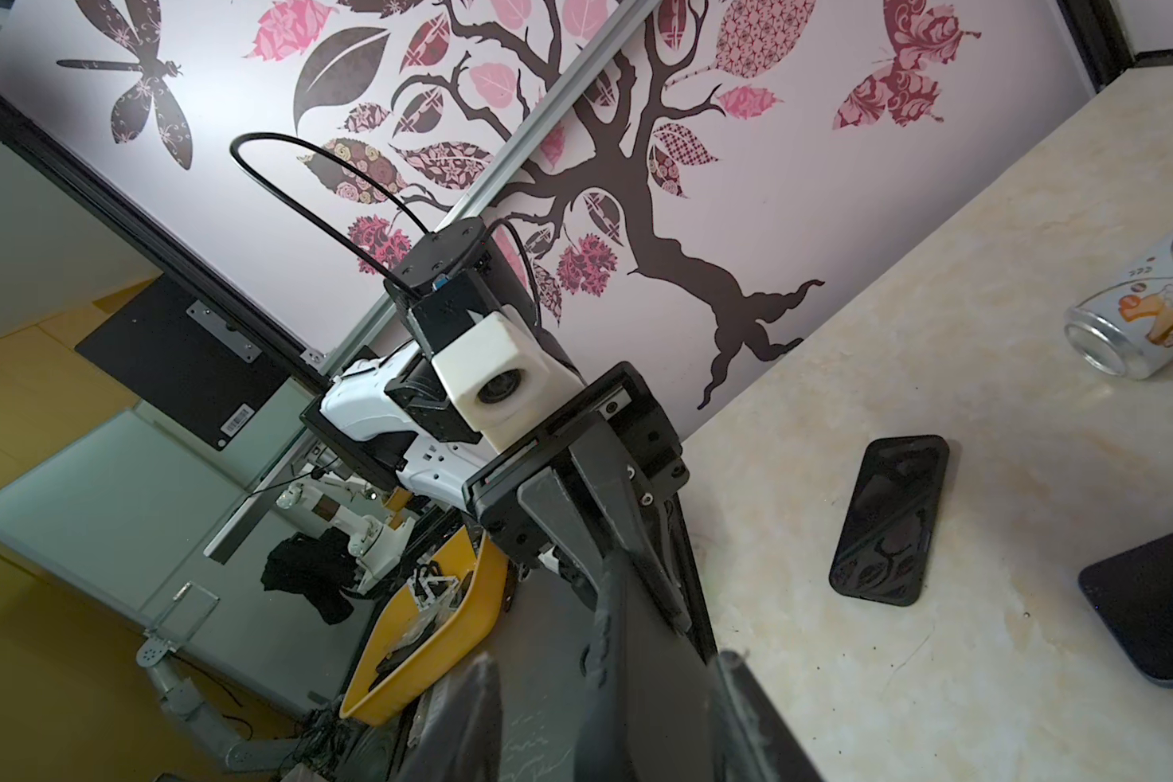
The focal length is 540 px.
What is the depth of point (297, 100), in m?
0.670
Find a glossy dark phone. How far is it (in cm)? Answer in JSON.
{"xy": [889, 520], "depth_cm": 45.8}
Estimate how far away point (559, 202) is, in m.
0.728
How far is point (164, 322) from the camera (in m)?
0.814
